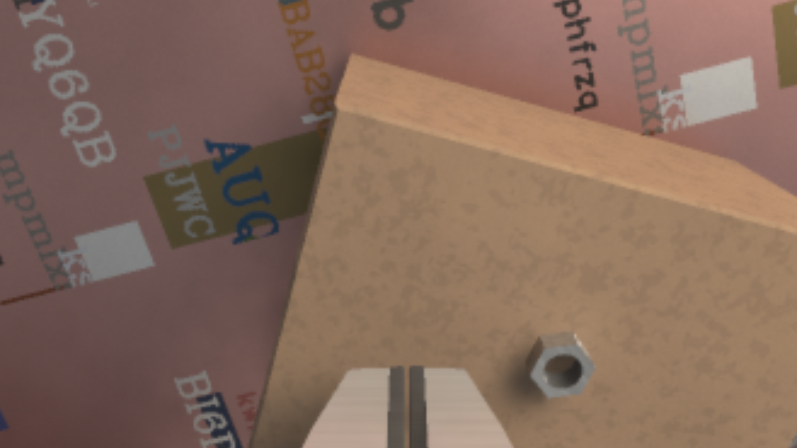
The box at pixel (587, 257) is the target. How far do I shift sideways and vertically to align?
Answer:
Right: 3.0 centimeters; up: 1.8 centimeters
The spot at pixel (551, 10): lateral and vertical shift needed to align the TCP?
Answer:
Right: 3.3 centimeters; up: 5.2 centimeters
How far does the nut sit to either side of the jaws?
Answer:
Right: 2.8 centimeters
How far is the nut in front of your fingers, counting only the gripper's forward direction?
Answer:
About 0.7 centimeters
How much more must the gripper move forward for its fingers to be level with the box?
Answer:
About 1.0 centimeters
